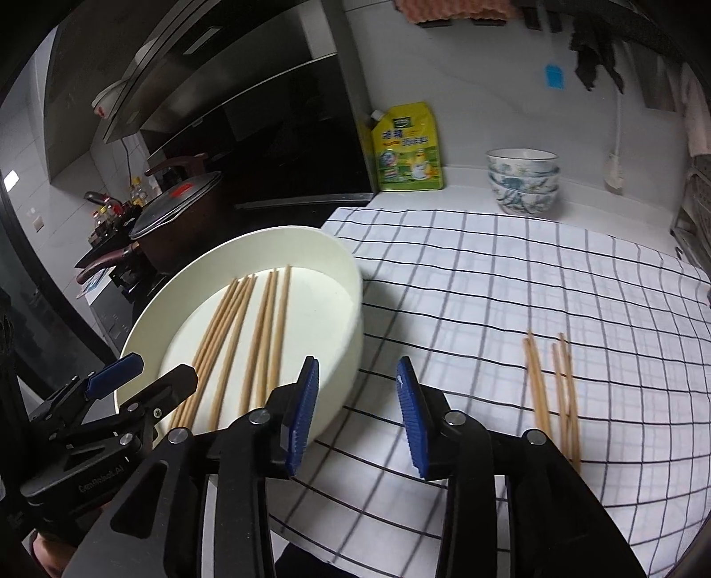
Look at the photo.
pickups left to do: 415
(1) Please estimate how far the checked cloth at column 489, row 276 lies from the spot at column 509, row 176. I need it in centimetres. No need to be exact. Use a full sentence.
Solution: The estimated distance from the spot at column 509, row 176 to the checked cloth at column 489, row 276 is 16cm.
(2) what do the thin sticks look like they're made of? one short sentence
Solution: they look like they're made of wood or bamboo.
(3) Is the spot at column 497, row 94 less than 13cm out from the lens? Yes or no?
Solution: No.
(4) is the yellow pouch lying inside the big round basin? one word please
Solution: no
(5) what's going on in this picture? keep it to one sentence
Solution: a black gripper with blue pads is held over a kitchen counter with a checked cloth, wooden chopsticks, a big pale basin, a yellow pouch and a stack of bowls.
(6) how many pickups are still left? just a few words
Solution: 415 pickups left
(7) Camera-to-checked cloth at column 489, row 276 range? I need it in centimetres. No need to be exact. Use a full sentence.
Solution: The checked cloth at column 489, row 276 is at a depth of 29cm.
